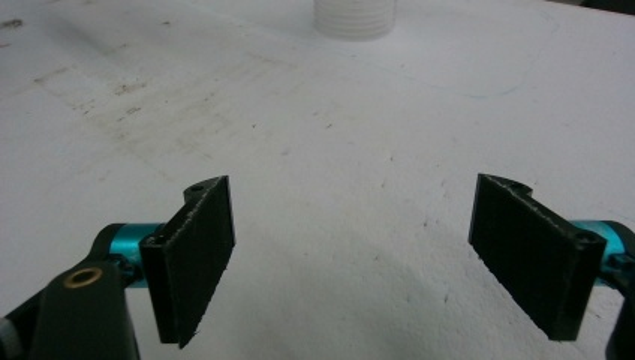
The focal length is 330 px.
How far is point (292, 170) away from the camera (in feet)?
0.547

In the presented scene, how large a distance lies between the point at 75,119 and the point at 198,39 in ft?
0.398

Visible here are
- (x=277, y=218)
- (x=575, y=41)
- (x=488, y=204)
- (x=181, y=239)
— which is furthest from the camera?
(x=575, y=41)

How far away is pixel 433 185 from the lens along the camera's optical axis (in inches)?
6.16

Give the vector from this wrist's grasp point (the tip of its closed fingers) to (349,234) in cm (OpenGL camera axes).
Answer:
(0.5, -1.5, -2.7)

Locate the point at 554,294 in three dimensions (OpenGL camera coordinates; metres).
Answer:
(0.050, -0.024, -0.068)

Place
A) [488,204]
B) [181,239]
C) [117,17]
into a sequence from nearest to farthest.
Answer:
[181,239], [488,204], [117,17]

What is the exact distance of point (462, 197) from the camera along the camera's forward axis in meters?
0.151

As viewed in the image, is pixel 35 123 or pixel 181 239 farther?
pixel 35 123

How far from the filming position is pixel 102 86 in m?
0.231

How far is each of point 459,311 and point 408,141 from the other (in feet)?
0.303

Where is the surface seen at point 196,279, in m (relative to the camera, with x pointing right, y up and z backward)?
(-0.027, -0.023, -0.074)

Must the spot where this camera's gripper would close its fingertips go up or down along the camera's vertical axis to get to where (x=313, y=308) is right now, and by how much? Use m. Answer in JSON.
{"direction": "down", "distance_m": 0.038}

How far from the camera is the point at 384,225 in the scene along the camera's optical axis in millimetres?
142

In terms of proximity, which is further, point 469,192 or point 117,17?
point 117,17

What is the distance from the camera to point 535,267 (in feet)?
0.239

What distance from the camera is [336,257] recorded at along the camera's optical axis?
5.21 inches

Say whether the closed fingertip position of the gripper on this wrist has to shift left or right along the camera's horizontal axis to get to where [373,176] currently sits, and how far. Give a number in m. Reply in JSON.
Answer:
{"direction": "right", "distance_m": 0.019}

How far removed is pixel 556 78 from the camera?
215 mm

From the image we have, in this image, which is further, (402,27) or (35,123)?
(402,27)

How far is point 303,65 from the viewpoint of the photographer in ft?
0.791

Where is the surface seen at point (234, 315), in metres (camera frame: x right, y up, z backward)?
(-0.030, -0.049, -0.118)

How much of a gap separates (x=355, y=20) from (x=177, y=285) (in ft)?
0.801

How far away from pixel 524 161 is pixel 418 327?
0.352 ft

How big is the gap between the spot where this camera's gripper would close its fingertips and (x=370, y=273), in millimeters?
34

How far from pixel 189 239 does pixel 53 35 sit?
34.4 cm

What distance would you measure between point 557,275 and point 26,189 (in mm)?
220
